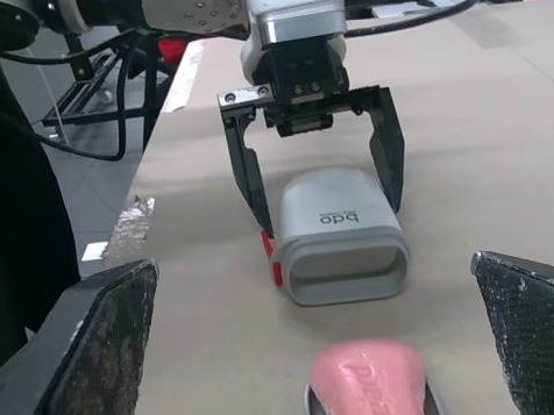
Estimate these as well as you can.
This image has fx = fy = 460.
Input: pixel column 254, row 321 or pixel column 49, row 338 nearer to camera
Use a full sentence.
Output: Of pixel column 254, row 321 and pixel column 49, row 338, the shallower in depth is pixel column 49, row 338.
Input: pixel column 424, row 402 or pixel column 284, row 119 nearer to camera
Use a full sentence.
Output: Of pixel column 424, row 402 and pixel column 284, row 119, the shallower in depth is pixel column 424, row 402.
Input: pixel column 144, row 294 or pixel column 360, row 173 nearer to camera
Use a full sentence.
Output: Of pixel column 144, row 294 and pixel column 360, row 173, the shallower in depth is pixel column 144, row 294.
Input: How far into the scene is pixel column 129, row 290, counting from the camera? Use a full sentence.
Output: Pixel column 129, row 290 has a depth from the camera of 3.2in.
